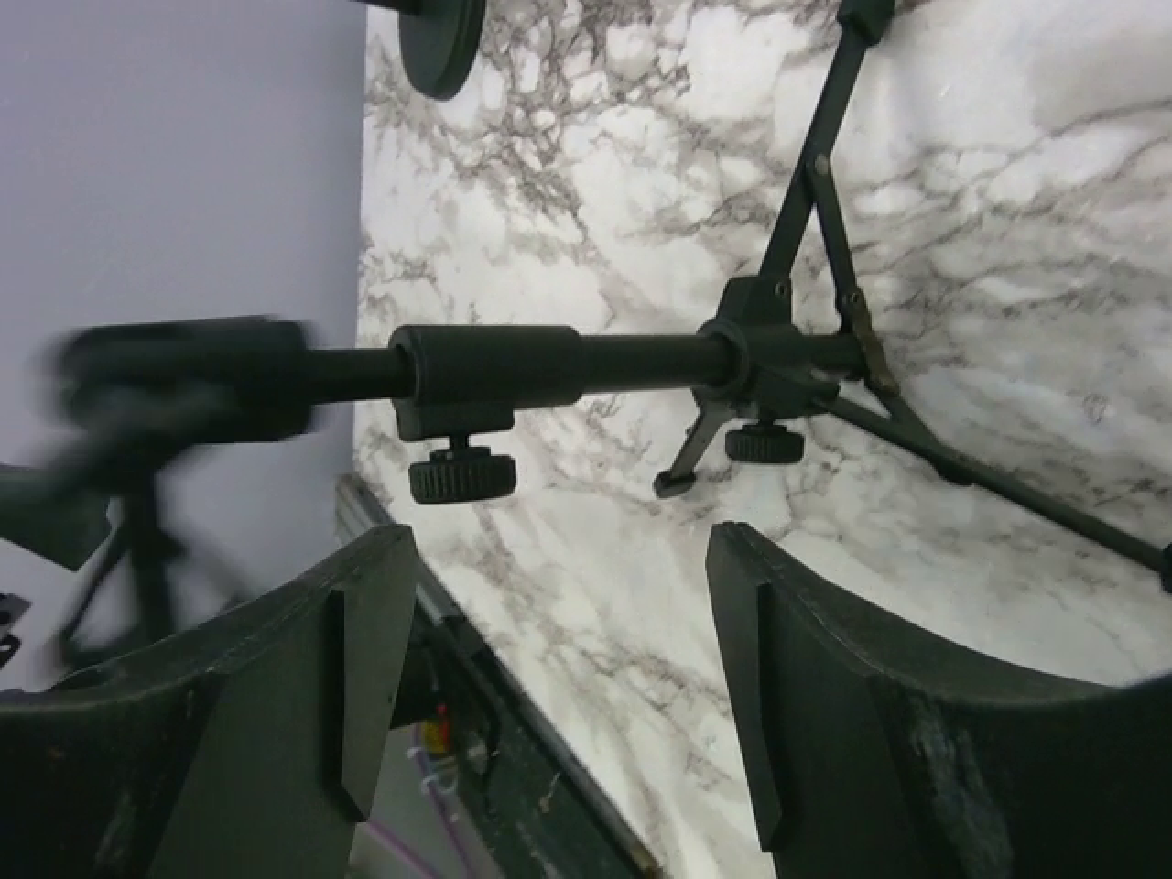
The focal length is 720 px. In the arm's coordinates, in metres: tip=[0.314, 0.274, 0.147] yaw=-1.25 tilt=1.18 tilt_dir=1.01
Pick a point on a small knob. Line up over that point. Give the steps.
Small knob: at (759, 444)
Going straight down, the gripper lands at: (929, 486)
Gap right in the picture ≈ -0.016 m
Gap up in the picture ≈ 0.015 m
Picture right, in the arm's axes = (cos(yaw), sin(yaw)) = (cos(-1.25), sin(-1.25)) = (0.315, -0.949)
Picture up, in the arm's axes = (-sin(yaw), cos(yaw)) = (0.949, 0.315)
Move = gap right · picture right + gap up · picture up = -0.016 · (0.315, -0.949) + 0.015 · (0.949, 0.315) = (0.009, 0.020) m
Goal = tip + move = (0.314, 0.274) + (0.009, 0.020) = (0.323, 0.294) m
Length of the move = √(0.009² + 0.020²) = 0.022 m
Lined up before moving (within 0.02 m)? 0.022 ≥ 0.02, so no
